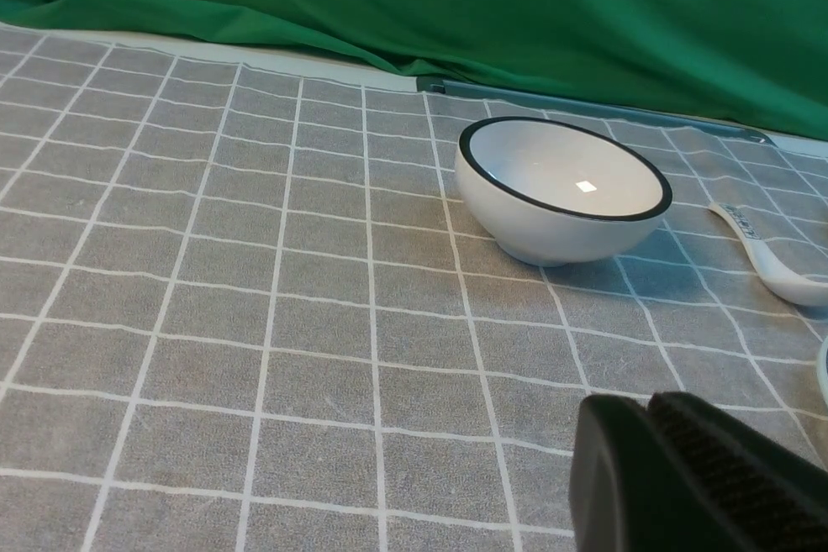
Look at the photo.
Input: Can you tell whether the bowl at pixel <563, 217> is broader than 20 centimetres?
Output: no
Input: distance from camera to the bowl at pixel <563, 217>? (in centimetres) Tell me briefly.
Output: Somewhere near 36.3 centimetres.
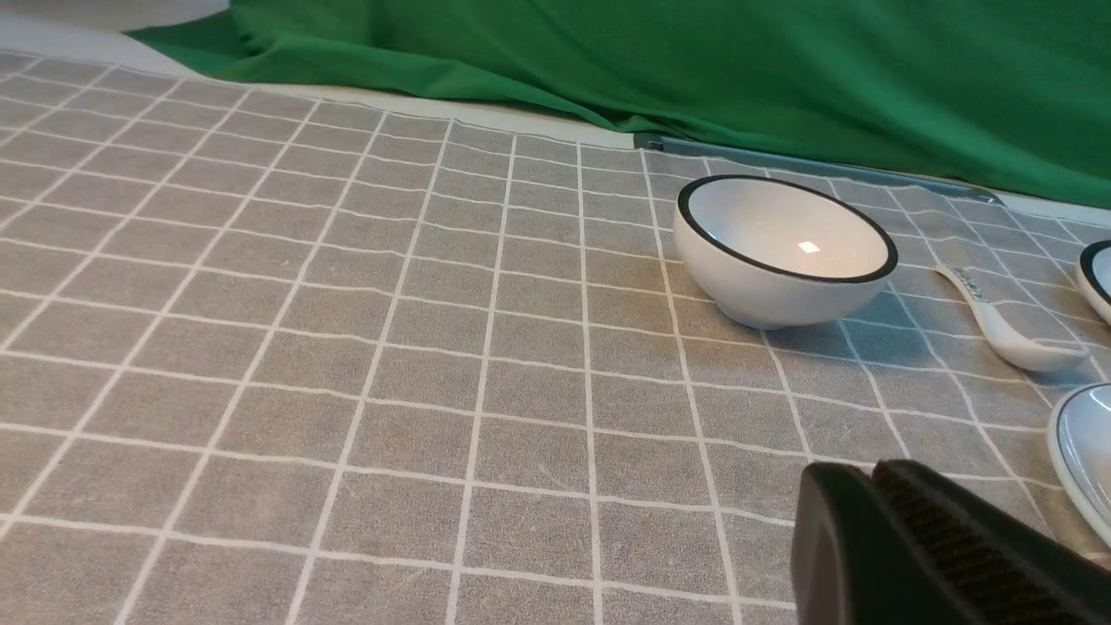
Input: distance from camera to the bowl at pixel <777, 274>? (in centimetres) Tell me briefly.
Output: Somewhere near 36.3 centimetres.
